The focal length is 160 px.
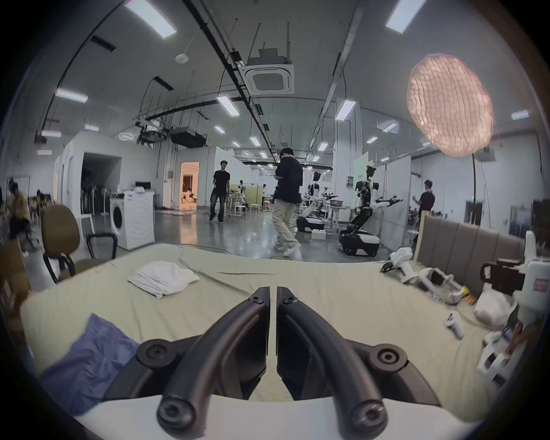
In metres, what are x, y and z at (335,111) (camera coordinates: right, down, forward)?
(2.355, -4.241, 5.143)

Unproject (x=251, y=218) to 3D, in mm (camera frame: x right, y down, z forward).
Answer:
(-830, -80, 5611)

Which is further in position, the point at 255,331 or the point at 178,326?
the point at 178,326

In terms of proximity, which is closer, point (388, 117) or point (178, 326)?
point (178, 326)

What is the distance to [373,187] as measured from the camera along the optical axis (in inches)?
88.21

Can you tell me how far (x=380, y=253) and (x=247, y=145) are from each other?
7133 mm

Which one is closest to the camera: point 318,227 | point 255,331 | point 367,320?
point 255,331

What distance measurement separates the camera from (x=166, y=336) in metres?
0.29

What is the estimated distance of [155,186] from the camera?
230.54 inches

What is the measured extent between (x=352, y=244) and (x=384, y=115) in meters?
6.46

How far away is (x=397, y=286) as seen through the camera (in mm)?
624

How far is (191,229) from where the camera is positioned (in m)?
3.59

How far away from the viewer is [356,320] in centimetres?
43.3

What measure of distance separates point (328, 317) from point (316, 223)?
349.8 cm

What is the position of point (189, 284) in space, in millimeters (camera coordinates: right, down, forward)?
(-354, 263, 576)

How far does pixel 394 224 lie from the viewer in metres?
2.57

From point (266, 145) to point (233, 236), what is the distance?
5509 mm

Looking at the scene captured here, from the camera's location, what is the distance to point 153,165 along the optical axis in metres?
5.67

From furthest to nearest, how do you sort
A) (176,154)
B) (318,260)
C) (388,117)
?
(176,154)
(388,117)
(318,260)

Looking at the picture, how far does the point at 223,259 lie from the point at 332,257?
6.381ft

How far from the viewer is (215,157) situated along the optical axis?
6.43m

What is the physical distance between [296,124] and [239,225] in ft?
17.11

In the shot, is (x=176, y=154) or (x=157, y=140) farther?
(x=176, y=154)
